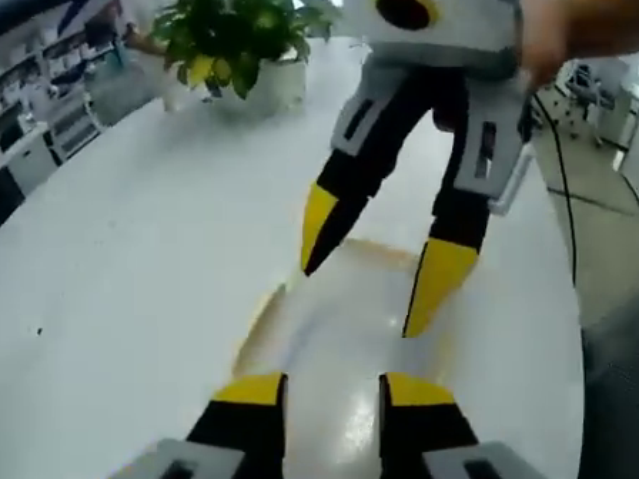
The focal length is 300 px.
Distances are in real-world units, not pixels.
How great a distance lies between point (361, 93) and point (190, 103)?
797mm

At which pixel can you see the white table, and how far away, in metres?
(97, 310), 0.280 metres

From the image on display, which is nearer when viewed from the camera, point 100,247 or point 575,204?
point 100,247

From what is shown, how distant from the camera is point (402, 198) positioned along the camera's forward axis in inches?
14.09

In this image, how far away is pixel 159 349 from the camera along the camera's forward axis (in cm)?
24.3

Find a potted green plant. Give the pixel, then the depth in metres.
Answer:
[233,32], 0.431 metres

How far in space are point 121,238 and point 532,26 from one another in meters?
0.489

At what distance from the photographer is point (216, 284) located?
0.293m

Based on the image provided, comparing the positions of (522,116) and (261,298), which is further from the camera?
(261,298)

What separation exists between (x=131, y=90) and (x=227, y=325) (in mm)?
3041

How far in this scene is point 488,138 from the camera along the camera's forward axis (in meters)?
0.111

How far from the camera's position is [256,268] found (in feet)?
0.998

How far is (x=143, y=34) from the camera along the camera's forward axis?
0.874 meters

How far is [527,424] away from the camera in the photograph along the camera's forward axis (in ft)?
0.519

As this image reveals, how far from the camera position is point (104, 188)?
0.487 m

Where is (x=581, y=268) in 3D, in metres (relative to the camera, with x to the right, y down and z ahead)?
(1.408, 0.167, 1.165)

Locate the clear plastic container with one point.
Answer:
(343,374)

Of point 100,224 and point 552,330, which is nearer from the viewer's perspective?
point 552,330

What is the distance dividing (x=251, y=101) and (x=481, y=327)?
56.4 centimetres

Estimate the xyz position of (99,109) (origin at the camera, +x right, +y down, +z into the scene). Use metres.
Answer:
(-2.109, -1.212, 2.086)
